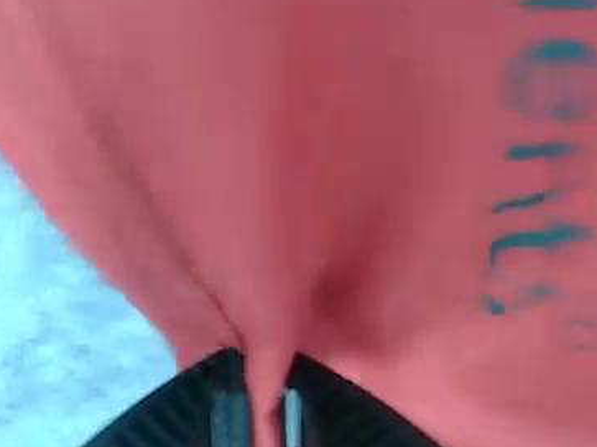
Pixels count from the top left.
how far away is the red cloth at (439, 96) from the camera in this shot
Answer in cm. 10.9 cm
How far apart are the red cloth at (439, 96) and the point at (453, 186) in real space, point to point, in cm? 1.4 cm
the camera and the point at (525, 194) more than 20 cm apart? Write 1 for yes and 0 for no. 0
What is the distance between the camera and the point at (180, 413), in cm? 11.1 cm
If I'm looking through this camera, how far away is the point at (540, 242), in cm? 11.8 cm
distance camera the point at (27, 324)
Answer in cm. 12.3 cm
